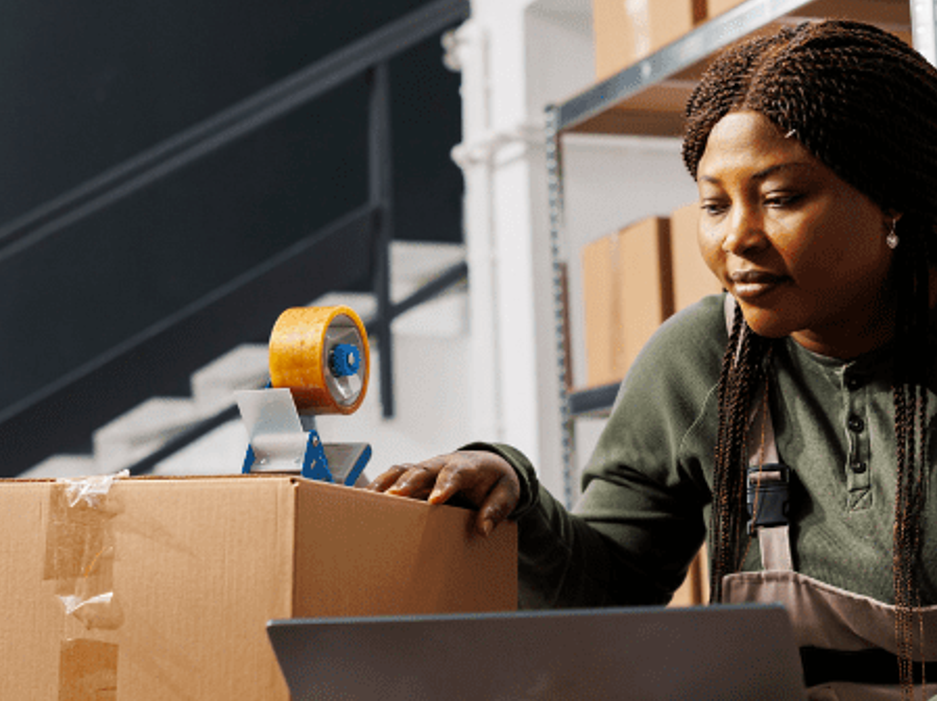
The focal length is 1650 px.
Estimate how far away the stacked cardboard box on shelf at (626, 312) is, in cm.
296.5
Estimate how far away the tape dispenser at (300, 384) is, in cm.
96.1
